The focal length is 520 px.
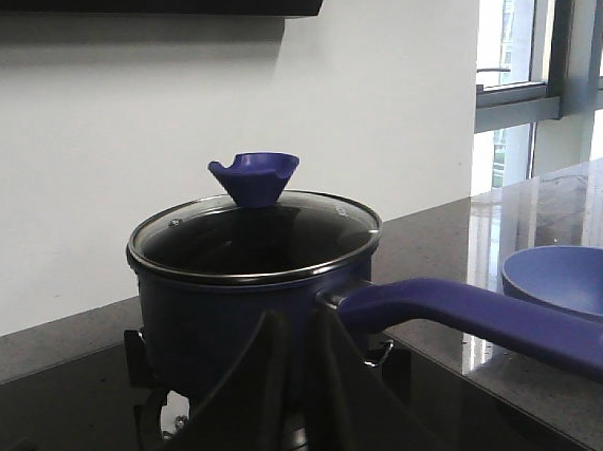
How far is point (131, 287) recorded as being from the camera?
1.971 feet

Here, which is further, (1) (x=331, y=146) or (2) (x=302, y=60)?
(1) (x=331, y=146)

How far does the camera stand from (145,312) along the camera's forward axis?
319 mm

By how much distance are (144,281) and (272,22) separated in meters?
0.420

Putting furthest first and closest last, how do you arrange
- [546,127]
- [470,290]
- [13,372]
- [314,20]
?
[546,127] → [314,20] → [13,372] → [470,290]

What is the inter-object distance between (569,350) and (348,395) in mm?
157

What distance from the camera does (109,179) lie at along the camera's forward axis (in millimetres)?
554

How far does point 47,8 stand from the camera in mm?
425

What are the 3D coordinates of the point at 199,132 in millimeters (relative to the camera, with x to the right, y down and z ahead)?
(-118, -108, 599)

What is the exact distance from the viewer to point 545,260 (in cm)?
50.0

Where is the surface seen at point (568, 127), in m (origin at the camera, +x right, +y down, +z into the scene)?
(0.852, -0.315, 1.666)

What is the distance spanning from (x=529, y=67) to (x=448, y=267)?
4.139ft

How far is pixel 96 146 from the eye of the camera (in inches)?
21.20

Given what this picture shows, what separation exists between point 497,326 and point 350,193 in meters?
0.545

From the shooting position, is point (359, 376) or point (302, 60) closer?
point (359, 376)

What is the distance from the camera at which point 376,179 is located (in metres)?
0.782

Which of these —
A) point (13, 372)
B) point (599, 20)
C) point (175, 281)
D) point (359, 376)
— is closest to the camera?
point (359, 376)

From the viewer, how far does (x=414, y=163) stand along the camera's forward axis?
823 millimetres

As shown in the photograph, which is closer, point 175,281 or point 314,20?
point 175,281

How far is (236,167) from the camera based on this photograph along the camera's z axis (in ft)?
1.160

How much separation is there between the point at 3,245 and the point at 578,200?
84.7cm

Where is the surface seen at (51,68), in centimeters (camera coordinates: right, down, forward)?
(-24.0, -15.1, 49.7)

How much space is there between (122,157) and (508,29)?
1.456 meters
